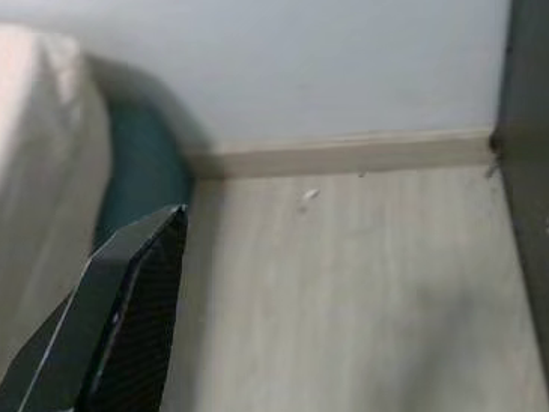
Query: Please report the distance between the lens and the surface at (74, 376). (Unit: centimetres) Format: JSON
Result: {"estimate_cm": 7.2}
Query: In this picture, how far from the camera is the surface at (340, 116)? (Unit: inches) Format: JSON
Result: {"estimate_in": 34.4}
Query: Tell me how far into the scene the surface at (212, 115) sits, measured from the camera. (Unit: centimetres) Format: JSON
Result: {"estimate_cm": 89.8}
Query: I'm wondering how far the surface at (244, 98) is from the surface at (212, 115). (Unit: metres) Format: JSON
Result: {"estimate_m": 0.062}
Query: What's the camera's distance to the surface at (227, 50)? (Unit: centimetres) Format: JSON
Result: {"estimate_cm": 78.6}
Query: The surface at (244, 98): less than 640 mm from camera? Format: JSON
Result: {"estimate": false}
